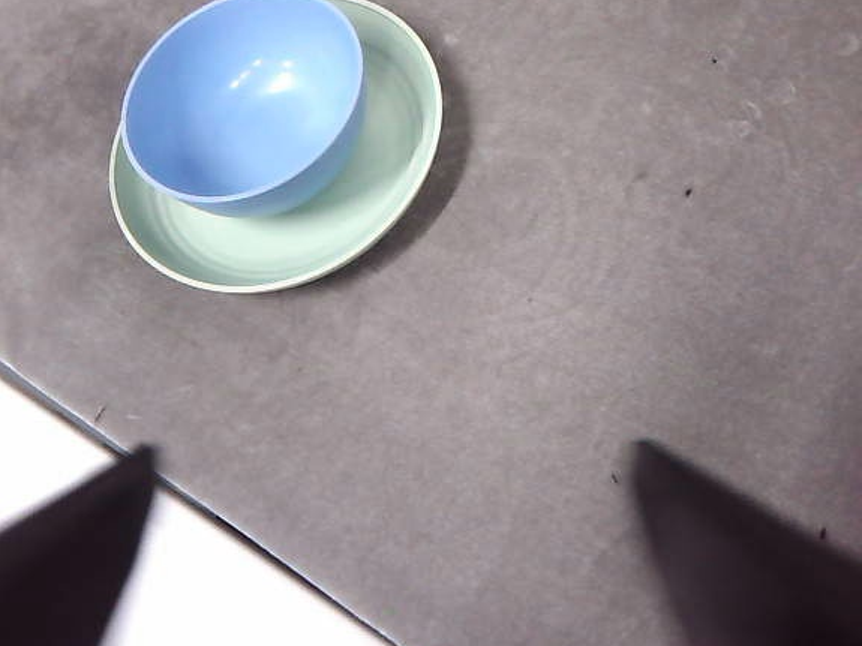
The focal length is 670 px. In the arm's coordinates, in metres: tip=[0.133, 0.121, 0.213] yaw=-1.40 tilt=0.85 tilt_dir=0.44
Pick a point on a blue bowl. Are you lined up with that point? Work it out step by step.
Blue bowl: pixel (243, 101)
Spot straight below the gripper: (520, 556)
Error right in the image ≈ -0.146 m
Error up in the image ≈ 0.256 m
Image right, in the arm's axes = (cos(yaw), sin(yaw)) = (cos(-1.40), sin(-1.40)) = (0.170, -0.985)
Image up, in the arm's axes = (-sin(yaw), cos(yaw)) = (0.985, 0.170)
Move = error right × image right + error up × image up = -0.146 × (0.170, -0.985) + 0.256 × (0.985, 0.170) = (0.227, 0.187) m
New position = tip + move = (0.133, 0.121) + (0.227, 0.187) = (0.360, 0.308) m
Length of the move = √(0.227² + 0.187²) = 0.294 m
Lined up (within 0.02 m)? 0.294 ≥ 0.02, so no
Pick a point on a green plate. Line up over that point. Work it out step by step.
Green plate: pixel (210, 251)
Spot straight below the gripper: (520, 556)
Error right in the image ≈ -0.164 m
Error up in the image ≈ 0.164 m
Image right, in the arm's axes = (cos(yaw), sin(yaw)) = (cos(-1.40), sin(-1.40)) = (0.170, -0.985)
Image up, in the arm's axes = (-sin(yaw), cos(yaw)) = (0.985, 0.170)
Move = error right × image right + error up × image up = -0.164 × (0.170, -0.985) + 0.164 × (0.985, 0.170) = (0.134, 0.189) m
New position = tip + move = (0.133, 0.121) + (0.134, 0.189) = (0.267, 0.310) m
Length of the move = √(0.134² + 0.189²) = 0.232 m
Already lined up (within 0.02 m)? 0.232 ≥ 0.02, so no
